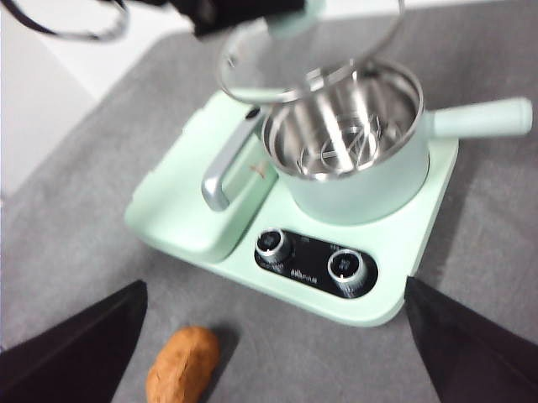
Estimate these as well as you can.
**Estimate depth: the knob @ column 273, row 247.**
38.4 centimeters

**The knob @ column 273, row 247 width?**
3.2 centimeters

